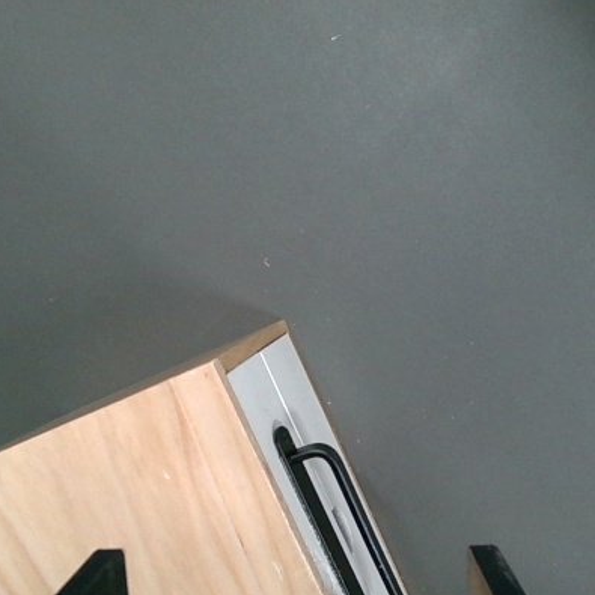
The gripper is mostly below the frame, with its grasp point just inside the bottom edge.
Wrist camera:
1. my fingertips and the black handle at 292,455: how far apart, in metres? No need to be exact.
0.25
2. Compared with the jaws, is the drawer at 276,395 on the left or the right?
left
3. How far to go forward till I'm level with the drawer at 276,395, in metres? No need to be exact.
0.29
